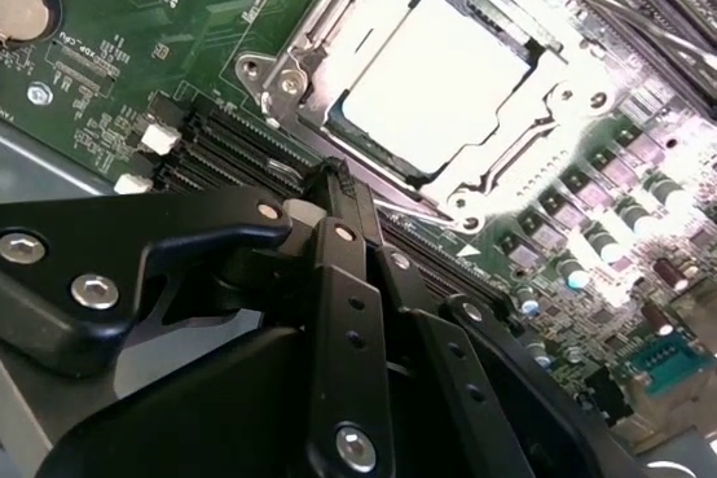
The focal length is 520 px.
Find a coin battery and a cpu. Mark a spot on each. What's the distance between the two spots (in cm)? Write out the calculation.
Coin battery: at (17, 0), depth ~ 14.7 cm
Cpu: at (440, 68), depth ~ 15.0 cm
Offset in the image plane ~ 12.5 cm
Depth offset = 15.0 - 14.7 = 0.3 cm
Straight-line distance = sqrt(offset in the image plane**2 + depth offset**2) = sqrt(12.5**2 + 0.3**2) = 12.5 cm
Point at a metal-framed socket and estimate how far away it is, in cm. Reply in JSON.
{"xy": [276, 80], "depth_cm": 15.8}
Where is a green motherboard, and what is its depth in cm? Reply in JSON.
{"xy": [133, 3], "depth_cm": 15.2}
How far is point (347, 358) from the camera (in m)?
0.08
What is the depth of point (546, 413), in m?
0.10
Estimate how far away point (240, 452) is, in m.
0.07
